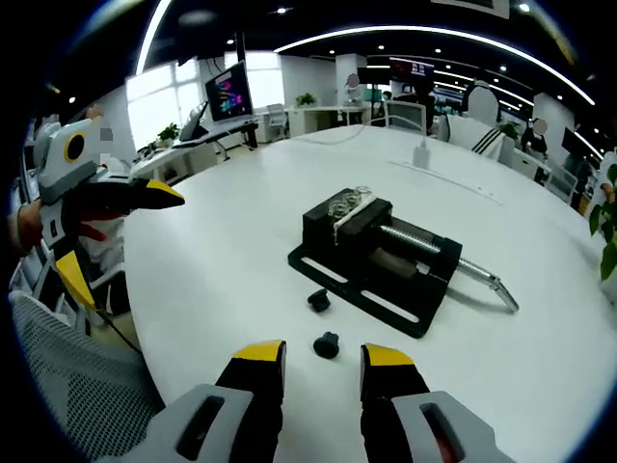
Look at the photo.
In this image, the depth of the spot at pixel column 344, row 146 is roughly 58 cm.
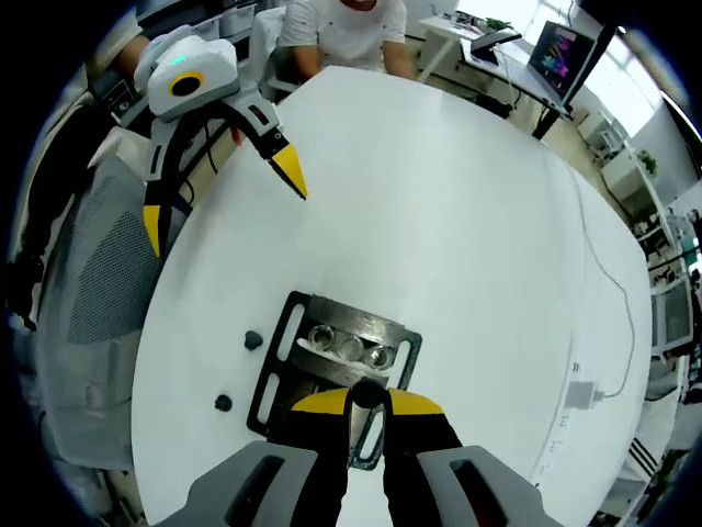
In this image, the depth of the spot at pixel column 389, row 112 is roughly 31 cm.
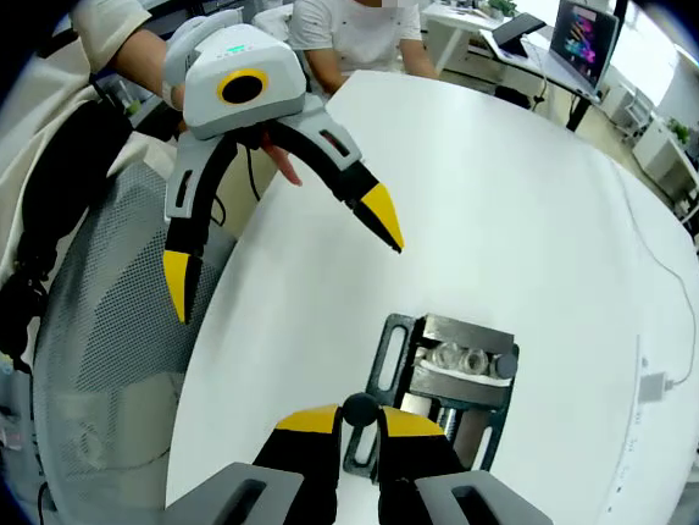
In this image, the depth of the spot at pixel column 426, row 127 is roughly 35 cm.
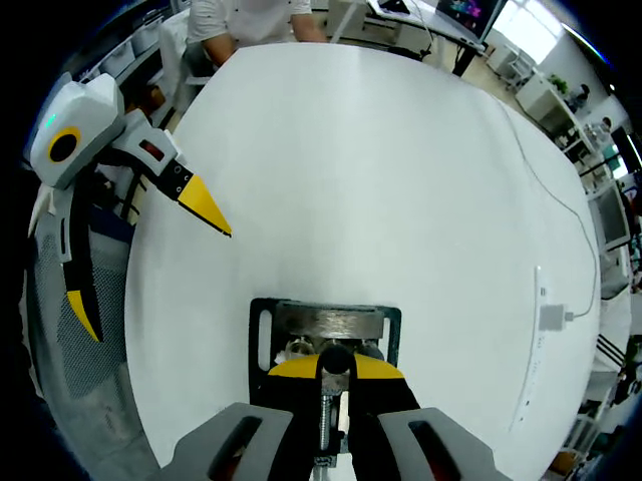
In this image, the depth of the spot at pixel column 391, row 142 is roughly 23 cm.
